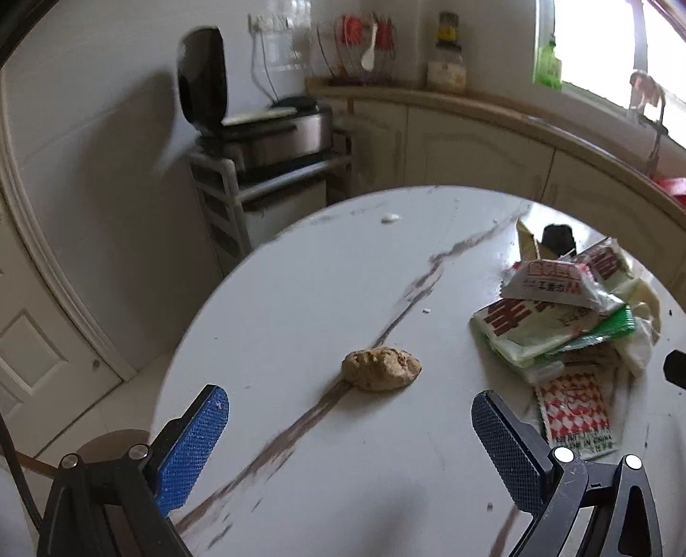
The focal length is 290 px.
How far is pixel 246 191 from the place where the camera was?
72.3cm

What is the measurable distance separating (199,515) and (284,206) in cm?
82.3

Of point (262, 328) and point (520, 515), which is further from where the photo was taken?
point (262, 328)

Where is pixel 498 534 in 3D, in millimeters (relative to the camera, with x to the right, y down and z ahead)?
(86, 137, 103)

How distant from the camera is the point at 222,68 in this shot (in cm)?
52.4

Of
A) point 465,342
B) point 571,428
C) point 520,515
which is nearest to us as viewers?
point 520,515

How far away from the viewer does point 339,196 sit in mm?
1005

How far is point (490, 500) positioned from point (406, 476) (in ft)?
0.18

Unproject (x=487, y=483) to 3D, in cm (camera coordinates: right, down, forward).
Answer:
(8.3, 11.5, 12.9)

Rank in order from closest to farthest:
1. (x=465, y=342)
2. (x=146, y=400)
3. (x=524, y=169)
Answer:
(x=465, y=342) → (x=524, y=169) → (x=146, y=400)

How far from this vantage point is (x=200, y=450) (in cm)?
8.1

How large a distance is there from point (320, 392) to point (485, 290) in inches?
6.70

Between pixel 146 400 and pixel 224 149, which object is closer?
pixel 224 149

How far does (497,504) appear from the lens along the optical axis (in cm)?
11.8

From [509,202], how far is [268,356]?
402 millimetres

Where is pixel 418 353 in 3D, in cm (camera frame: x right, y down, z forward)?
(5.3, 5.2, 20.4)

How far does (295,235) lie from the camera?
323 mm

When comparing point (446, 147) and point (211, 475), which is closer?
point (211, 475)

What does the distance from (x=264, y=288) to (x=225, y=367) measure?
0.08 meters

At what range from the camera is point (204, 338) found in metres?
0.22

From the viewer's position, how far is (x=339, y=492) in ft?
0.43

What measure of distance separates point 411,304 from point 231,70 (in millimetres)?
964

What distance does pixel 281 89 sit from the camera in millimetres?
917
